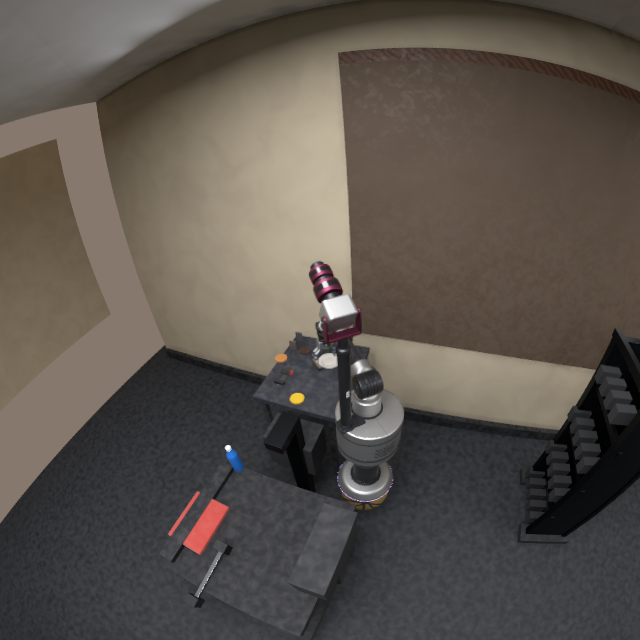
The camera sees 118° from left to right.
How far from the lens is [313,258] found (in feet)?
7.028

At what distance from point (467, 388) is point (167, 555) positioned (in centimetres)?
237.1

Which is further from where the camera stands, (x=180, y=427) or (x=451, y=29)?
(x=180, y=427)

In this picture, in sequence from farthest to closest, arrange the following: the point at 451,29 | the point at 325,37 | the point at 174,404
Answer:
the point at 174,404 > the point at 325,37 > the point at 451,29

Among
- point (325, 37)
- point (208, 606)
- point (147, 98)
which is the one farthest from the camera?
point (147, 98)

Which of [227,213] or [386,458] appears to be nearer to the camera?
[386,458]

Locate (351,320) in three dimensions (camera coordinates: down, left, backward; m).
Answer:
(0.002, -0.111, -1.091)

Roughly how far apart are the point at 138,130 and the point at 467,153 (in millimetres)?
2540

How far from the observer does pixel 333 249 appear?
204.6 centimetres

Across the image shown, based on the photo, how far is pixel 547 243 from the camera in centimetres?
144.1

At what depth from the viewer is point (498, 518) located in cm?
169.9

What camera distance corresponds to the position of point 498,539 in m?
1.564

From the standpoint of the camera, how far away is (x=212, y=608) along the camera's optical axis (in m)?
1.334

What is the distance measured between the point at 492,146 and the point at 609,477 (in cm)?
187.2

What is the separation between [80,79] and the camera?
1267mm

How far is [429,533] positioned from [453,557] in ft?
0.851

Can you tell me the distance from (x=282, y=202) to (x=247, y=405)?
6.306 ft

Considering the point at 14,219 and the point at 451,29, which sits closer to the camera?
the point at 451,29

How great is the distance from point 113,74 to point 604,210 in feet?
11.258

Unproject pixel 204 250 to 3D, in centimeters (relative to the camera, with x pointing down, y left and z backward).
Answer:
(-59.0, 98.0, -247.8)

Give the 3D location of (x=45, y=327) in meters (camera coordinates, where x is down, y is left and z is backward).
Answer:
(0.116, 4.235, -3.496)

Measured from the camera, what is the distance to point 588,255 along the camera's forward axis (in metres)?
1.348

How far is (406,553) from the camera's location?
1632mm
